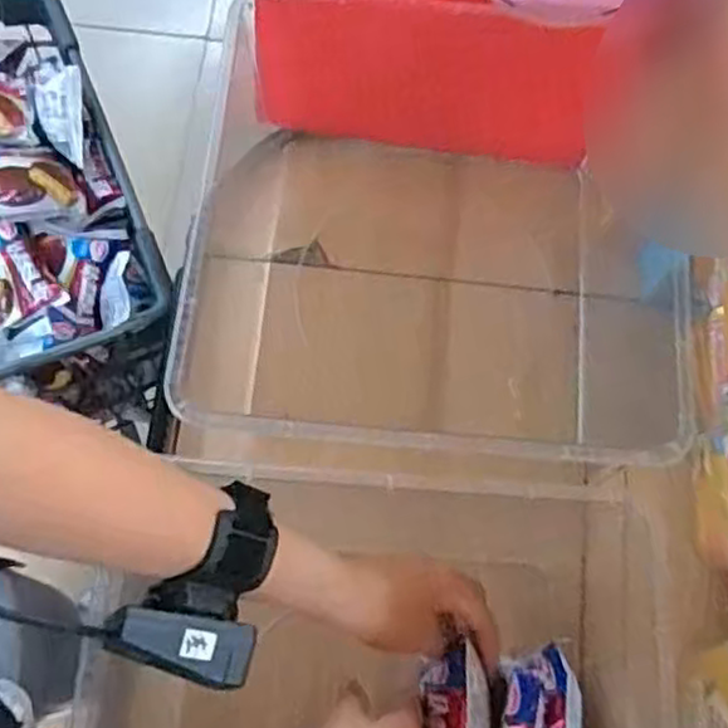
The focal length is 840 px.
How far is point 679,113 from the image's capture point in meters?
0.65

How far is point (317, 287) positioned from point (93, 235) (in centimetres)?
21.0

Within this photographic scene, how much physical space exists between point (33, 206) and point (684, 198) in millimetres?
527

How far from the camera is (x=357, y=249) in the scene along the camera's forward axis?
0.67m

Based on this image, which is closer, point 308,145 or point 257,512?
point 257,512

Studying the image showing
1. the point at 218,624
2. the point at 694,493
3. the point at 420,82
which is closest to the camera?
the point at 218,624

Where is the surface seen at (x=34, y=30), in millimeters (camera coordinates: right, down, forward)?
(-314, -317, 802)

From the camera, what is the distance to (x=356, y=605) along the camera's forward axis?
464mm

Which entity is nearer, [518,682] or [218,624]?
[218,624]

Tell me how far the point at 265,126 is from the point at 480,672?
43.7 centimetres

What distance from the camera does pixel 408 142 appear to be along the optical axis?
0.69 m

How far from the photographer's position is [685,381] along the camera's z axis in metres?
0.50

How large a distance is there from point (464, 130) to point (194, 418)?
35.3cm

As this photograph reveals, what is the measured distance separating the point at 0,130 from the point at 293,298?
27.7 cm

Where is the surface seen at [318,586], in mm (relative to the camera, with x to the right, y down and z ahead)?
(-24, 120, 455)

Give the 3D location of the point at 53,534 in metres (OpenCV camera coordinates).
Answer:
(-0.136, 0.075, 0.369)

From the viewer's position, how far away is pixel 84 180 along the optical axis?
725mm

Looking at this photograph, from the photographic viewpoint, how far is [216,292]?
65.0 cm

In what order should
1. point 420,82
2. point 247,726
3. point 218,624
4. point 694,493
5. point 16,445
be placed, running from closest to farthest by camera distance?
1. point 16,445
2. point 218,624
3. point 694,493
4. point 247,726
5. point 420,82

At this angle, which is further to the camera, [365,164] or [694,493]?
[365,164]

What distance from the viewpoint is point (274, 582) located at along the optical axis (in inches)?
17.33

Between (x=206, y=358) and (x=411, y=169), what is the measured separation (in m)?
0.23

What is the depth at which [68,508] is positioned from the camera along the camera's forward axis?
0.36m
